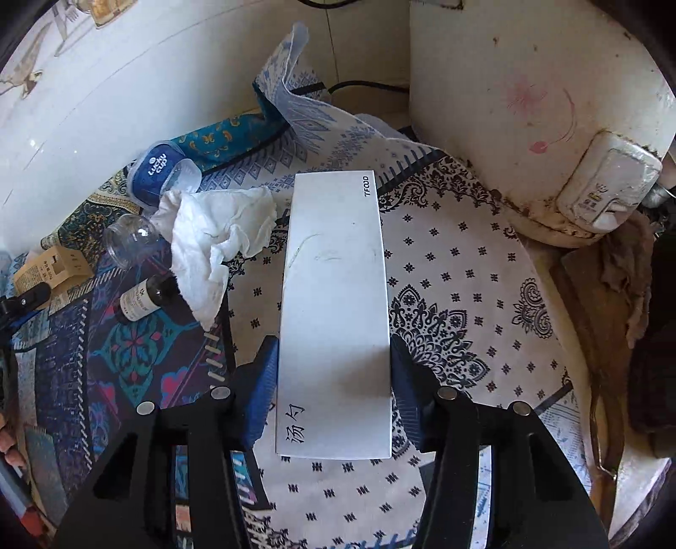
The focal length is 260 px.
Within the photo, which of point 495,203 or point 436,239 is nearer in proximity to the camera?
point 495,203

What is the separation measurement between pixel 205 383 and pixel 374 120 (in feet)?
0.705

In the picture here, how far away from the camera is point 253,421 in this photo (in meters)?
0.071

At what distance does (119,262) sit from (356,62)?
31.4 centimetres

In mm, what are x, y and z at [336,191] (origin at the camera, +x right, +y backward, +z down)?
(3, -140, -49)

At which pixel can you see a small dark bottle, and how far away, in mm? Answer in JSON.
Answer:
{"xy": [142, 298], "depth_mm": 163}

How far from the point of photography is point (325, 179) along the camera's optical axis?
14.4 centimetres

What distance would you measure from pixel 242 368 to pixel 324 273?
5.8cm

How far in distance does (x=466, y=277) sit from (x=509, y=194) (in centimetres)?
6.4

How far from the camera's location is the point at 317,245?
5.07 inches

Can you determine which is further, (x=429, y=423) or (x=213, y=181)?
(x=213, y=181)

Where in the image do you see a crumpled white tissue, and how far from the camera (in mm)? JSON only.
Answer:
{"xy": [211, 228], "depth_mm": 185}

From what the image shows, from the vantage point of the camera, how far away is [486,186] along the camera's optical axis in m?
0.138

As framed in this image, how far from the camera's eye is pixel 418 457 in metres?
0.117

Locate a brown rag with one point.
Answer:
(621, 262)

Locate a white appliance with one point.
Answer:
(528, 106)

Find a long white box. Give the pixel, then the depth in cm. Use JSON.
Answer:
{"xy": [336, 296], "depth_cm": 11.9}

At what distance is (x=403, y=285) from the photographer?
16.5 cm

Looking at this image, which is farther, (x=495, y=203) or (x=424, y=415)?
(x=495, y=203)

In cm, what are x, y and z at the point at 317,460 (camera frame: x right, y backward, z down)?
(-0.8, -12.5, 10.5)

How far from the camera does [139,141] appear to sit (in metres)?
0.208

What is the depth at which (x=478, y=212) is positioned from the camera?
158 millimetres
